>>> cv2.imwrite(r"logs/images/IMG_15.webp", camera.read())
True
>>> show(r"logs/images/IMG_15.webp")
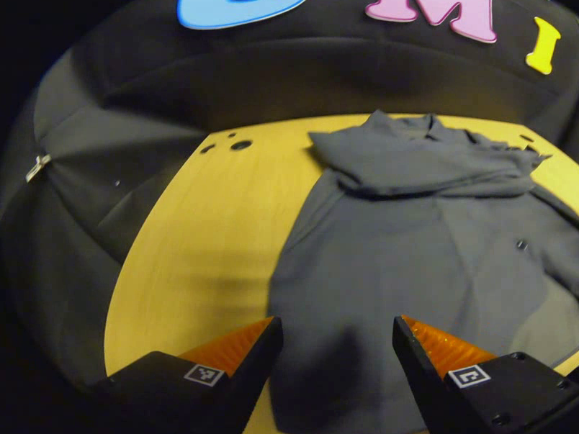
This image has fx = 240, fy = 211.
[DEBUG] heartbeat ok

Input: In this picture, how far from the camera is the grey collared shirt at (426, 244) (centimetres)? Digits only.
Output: 21.6
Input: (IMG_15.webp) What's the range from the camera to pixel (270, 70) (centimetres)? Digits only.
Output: 42.6
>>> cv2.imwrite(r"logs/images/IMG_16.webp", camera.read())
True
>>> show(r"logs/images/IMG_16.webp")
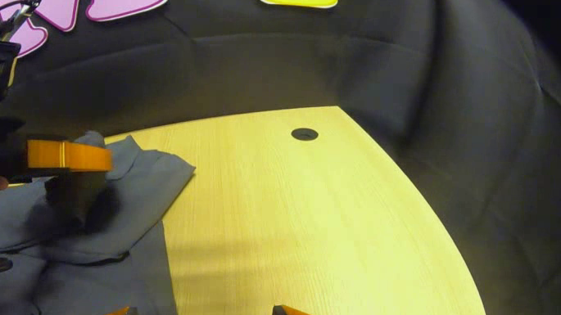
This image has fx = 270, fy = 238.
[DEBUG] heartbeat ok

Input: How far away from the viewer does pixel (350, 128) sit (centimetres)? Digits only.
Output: 56.4
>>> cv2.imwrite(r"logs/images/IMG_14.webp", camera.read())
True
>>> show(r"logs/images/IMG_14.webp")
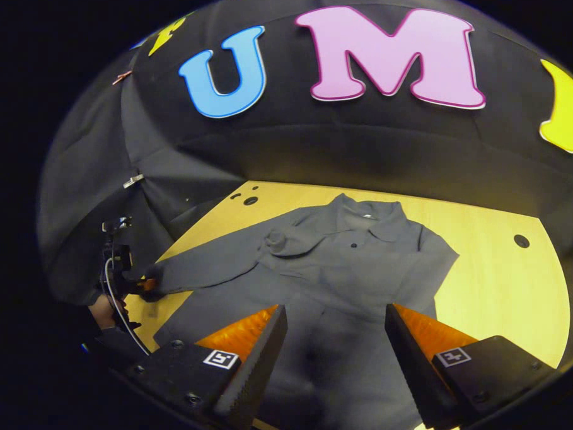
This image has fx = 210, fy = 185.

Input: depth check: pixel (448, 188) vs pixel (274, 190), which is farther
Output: pixel (274, 190)
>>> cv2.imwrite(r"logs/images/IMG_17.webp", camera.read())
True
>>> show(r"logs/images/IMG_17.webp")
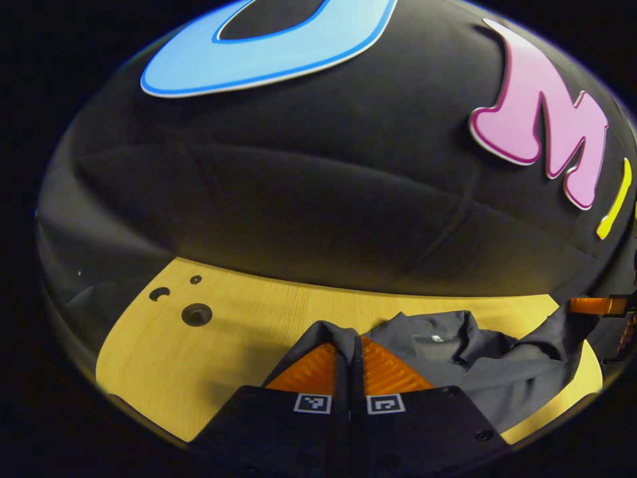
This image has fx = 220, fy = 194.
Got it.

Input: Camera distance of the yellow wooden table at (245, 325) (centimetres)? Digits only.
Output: 27.4
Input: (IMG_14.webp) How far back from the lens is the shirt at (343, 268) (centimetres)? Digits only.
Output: 37.4
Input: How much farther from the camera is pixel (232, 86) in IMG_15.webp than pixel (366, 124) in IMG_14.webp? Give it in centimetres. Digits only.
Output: 7.7
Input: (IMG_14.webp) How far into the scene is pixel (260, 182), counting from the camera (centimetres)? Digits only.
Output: 85.7
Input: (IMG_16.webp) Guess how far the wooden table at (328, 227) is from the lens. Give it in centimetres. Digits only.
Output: 32.5
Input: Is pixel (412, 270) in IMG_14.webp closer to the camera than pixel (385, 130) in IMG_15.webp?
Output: yes
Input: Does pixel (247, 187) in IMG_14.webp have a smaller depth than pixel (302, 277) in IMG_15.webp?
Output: no
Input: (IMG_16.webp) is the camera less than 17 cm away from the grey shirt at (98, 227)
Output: no
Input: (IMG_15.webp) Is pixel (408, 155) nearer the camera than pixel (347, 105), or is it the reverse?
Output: pixel (408, 155)
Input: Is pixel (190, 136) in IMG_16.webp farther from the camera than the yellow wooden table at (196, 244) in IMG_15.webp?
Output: yes
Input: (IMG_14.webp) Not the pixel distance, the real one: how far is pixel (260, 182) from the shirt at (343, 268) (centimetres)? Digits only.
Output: 60.1
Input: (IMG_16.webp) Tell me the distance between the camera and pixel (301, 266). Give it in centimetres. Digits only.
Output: 27.3
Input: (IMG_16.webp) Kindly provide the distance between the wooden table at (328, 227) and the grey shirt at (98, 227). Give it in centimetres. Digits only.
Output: 31.0
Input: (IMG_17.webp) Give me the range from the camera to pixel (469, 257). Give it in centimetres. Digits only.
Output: 26.0
